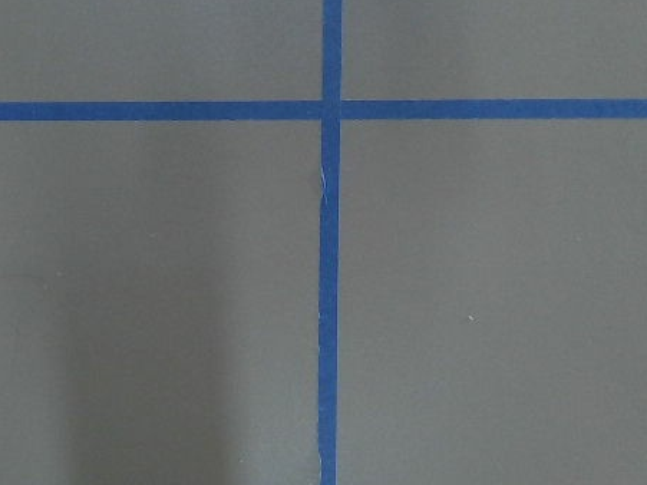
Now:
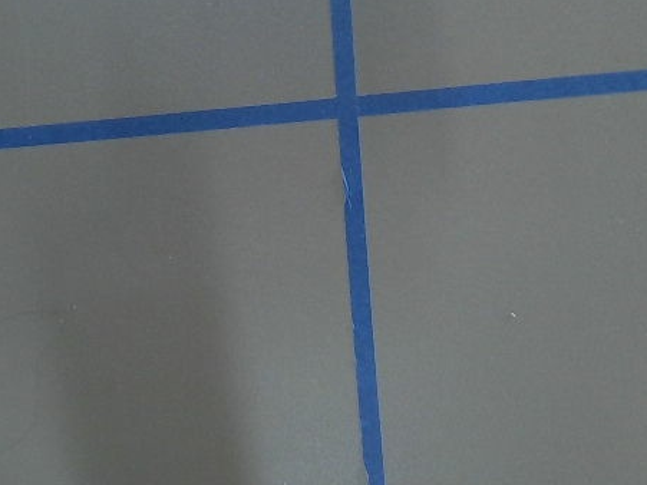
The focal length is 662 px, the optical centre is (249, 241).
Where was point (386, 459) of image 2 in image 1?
[339, 445]
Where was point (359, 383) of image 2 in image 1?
[320, 370]
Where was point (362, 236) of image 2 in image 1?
[334, 231]
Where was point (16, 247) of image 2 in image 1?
[10, 213]
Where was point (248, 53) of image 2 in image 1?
[243, 52]
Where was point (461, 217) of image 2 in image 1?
[428, 221]
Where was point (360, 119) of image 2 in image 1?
[342, 122]
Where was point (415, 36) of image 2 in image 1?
[399, 50]
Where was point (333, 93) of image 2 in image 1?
[319, 96]
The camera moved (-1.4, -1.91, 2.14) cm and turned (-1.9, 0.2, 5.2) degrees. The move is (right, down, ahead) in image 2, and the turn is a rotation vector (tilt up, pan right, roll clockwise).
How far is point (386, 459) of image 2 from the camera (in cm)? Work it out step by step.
In image 1: (339, 445)
Lens distortion: small
Without the rotation = (339, 445) rotated by (1.9, -0.2, -5.2) degrees = (353, 412)
Disparity in y = 412 - 459 = -47 px
Pixels from centre = 412 - 241 = 171 px
Depth = (focal length * move down - pixels from centre * move ahead) / disparity = (662 * (-1.91) - 171 * 2.14) / (-47) = (-1264.42 - 365.94) / (-47) = -1630.36 / (-47) = 34.7 cm
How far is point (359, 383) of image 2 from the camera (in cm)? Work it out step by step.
In image 1: (320, 370)
Lens distortion: small
Without the rotation = (320, 370) rotated by (1.9, -0.2, -5.2) degrees = (328, 341)
Disparity in y = 341 - 383 = -42 px
Pixels from centre = 341 - 241 = 100 px
Depth = (focal length * move down - pixels from centre * move ahead) / disparity = (662 * (-1.91) - 100 * 2.14) / (-42) = (-1264.42 - 214) / (-42) = -1478.42 / (-42) = 35.2 cm
